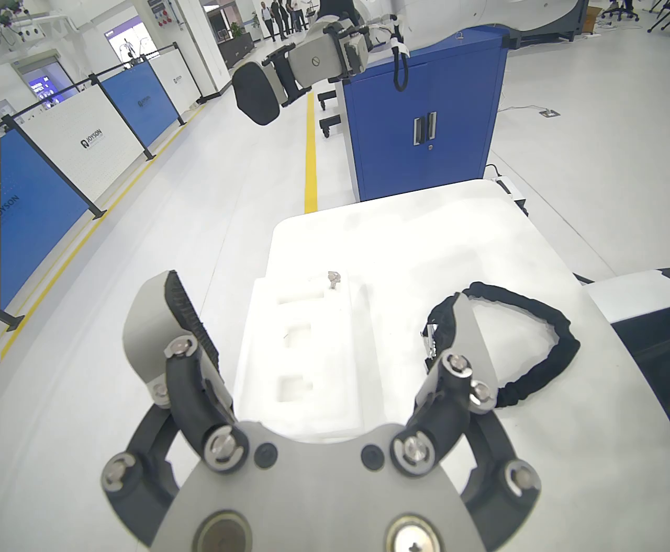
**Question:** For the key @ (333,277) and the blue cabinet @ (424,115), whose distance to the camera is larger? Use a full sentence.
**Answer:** For the key @ (333,277) versus the blue cabinet @ (424,115), the deeper object is the blue cabinet.

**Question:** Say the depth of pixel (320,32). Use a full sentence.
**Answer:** The camera sees pixel (320,32) at a depth of 246 millimetres.

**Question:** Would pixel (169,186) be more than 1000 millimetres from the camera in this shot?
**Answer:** yes

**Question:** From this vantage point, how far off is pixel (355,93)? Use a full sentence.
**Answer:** The photo places pixel (355,93) at a depth of 942 millimetres.

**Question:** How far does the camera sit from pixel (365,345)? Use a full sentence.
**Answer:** Pixel (365,345) sits 436 millimetres from the camera.

